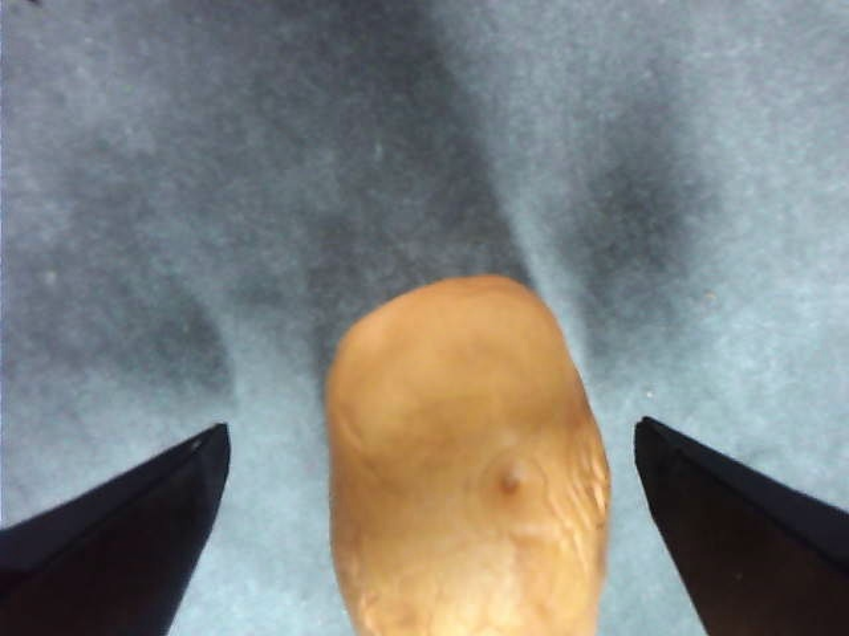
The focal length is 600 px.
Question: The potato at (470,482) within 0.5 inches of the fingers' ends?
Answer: No

